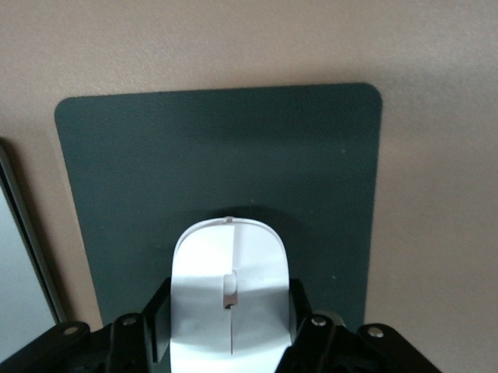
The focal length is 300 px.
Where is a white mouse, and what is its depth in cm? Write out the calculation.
Position in the image: (230, 268)
Edges: (171, 295), (288, 294)
Apparent size = sqrt((288 - 171)**2 + (295 - 294)**2) = 117 px
Physical size ~ 5.2 cm
Depth = focal length * physical size / apparent size = 300 * 5.2 / 117 = 13.3 cm
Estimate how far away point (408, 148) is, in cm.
15.4
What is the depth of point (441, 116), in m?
0.150
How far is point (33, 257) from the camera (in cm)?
16.4
